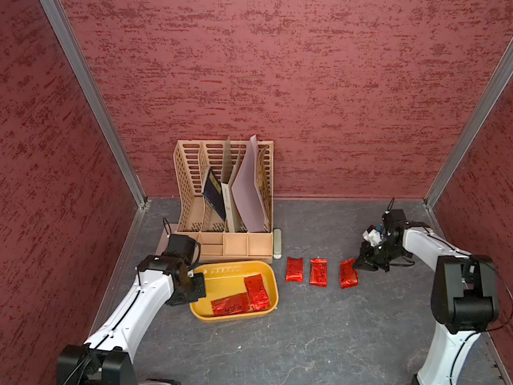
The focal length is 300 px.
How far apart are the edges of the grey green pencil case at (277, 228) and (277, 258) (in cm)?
11.1
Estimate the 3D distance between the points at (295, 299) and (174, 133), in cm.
68.9
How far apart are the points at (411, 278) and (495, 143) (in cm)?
48.8
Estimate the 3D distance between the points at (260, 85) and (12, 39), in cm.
58.0
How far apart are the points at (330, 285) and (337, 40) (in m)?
0.712
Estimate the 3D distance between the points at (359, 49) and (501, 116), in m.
0.471
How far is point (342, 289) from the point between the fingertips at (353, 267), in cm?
8.2
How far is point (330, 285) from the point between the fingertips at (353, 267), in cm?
9.7
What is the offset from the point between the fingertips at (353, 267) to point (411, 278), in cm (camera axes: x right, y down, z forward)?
20.3, 4.2, 3.1
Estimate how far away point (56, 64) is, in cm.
78.1
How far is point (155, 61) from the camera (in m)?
0.855
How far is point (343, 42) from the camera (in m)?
0.812
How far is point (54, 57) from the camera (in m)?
0.774
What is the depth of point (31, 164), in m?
0.704
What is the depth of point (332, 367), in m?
0.831
